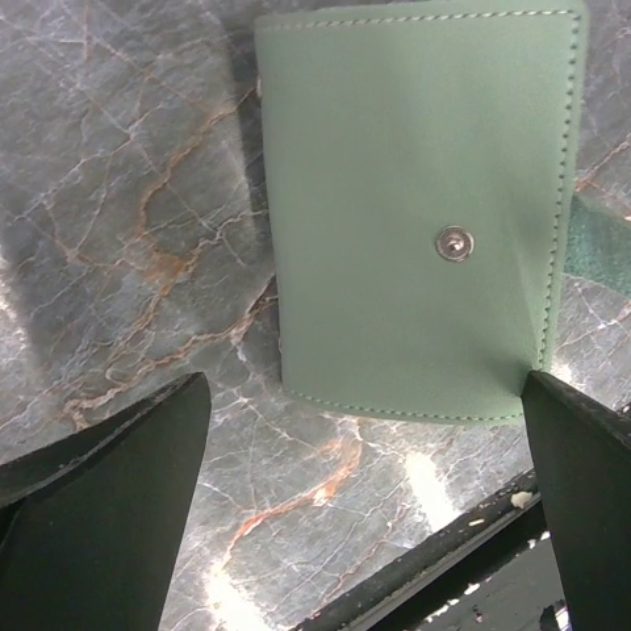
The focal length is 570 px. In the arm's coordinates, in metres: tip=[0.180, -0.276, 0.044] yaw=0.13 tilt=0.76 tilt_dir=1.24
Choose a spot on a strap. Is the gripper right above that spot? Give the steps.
Strap: pixel (630, 258)
Where the gripper would land: (353, 378)
Gap right in the image ≈ 0.039 m
Gap up in the image ≈ 0.037 m
Image right, in the arm's axes = (cos(yaw), sin(yaw)) = (cos(0.13), sin(0.13)) = (0.992, 0.130)
Image up, in the arm's axes = (-sin(yaw), cos(yaw)) = (-0.130, 0.992)
Move = gap right × image right + gap up × image up = 0.039 × (0.992, 0.130) + 0.037 × (-0.130, 0.992) = (0.034, 0.042) m
Target = tip + move = (0.180, -0.276) + (0.034, 0.042) = (0.214, -0.234) m
Length of the move = √(0.034² + 0.042²) = 0.054 m
Lined up (within 0.02 m)? 0.054 ≥ 0.02, so no
